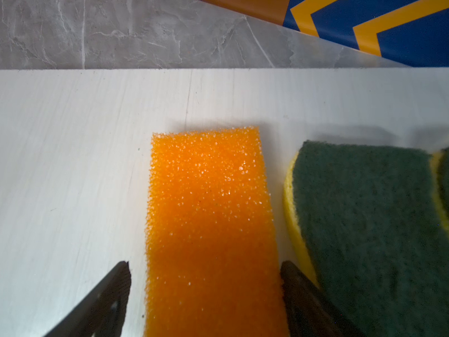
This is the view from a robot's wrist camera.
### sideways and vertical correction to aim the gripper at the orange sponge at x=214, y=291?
Right 0.3 centimeters; down 0.5 centimeters

